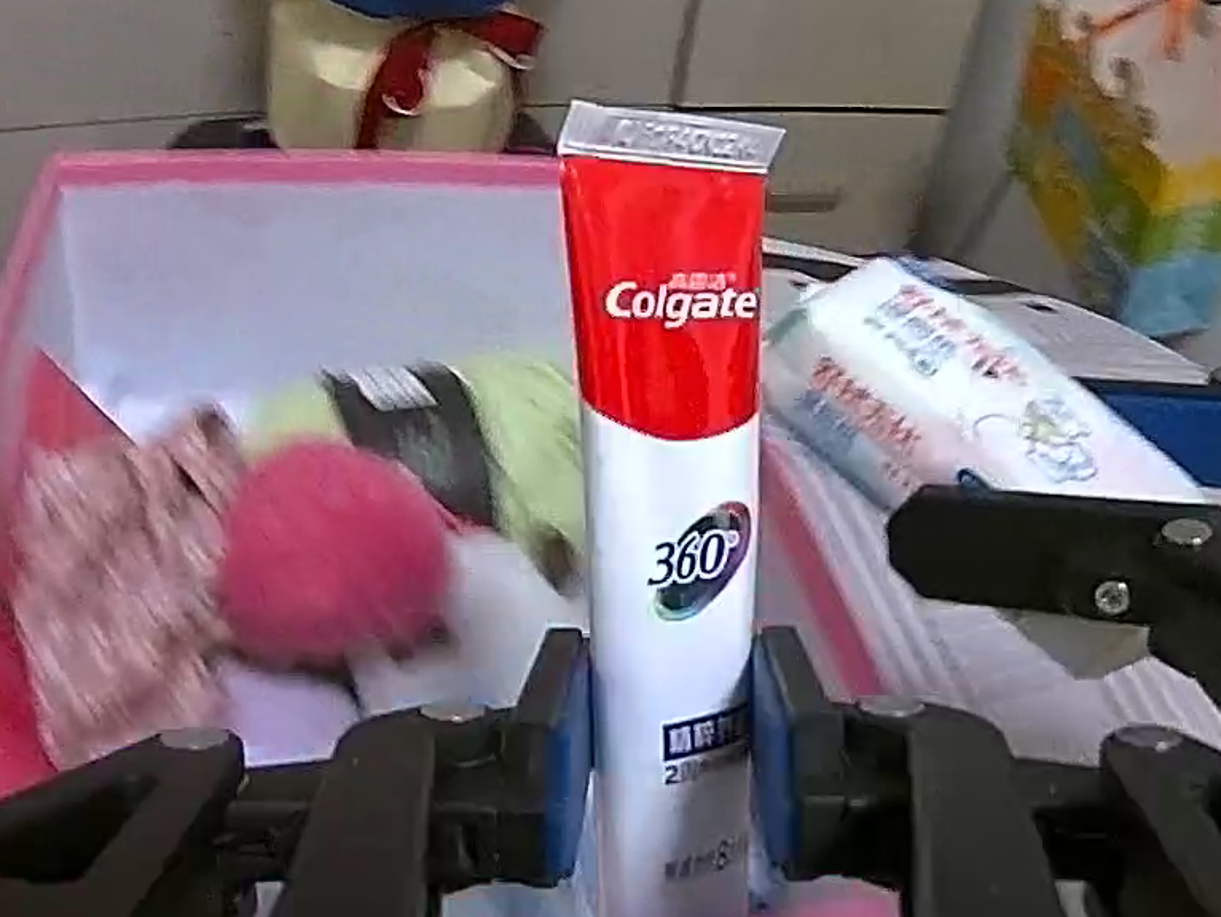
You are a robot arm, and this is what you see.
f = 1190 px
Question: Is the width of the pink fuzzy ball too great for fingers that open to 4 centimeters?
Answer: Yes

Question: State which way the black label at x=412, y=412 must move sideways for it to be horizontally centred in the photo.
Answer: Right

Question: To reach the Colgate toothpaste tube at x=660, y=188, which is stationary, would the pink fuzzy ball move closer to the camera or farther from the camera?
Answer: Closer

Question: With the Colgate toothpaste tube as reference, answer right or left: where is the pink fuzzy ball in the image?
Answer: Left

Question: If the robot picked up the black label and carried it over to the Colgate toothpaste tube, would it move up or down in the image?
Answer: Up

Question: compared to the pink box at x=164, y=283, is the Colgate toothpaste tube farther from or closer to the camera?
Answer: Closer

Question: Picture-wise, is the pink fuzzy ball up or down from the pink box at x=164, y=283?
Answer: Down

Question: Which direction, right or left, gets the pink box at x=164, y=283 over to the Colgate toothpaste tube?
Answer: Right

